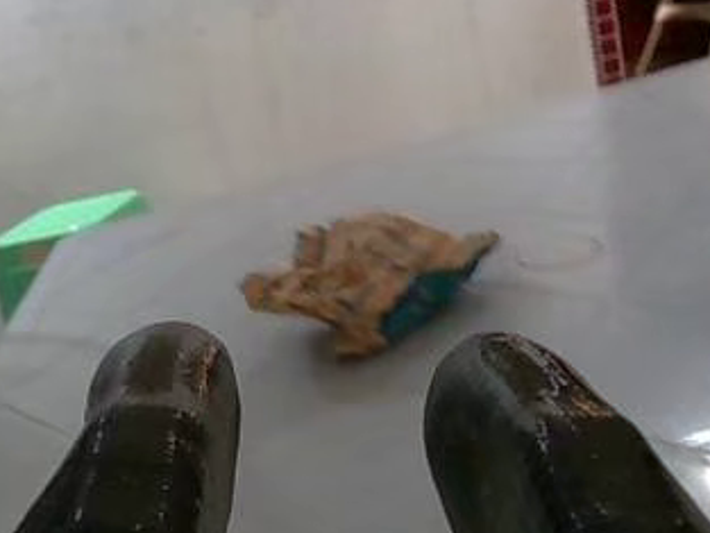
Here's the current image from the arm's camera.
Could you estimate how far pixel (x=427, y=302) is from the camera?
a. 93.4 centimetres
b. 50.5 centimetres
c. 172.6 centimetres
b

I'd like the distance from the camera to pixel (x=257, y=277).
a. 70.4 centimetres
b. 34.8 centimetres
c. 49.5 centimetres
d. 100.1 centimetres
c

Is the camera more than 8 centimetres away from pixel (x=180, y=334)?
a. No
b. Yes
b

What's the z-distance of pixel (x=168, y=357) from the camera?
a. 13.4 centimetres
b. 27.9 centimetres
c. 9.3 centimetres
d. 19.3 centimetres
c

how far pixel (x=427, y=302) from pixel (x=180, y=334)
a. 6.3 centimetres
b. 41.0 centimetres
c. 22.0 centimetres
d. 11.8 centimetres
b

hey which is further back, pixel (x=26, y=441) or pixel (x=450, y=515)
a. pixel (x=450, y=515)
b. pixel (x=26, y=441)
b

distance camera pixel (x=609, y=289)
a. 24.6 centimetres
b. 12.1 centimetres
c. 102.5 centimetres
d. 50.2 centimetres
d

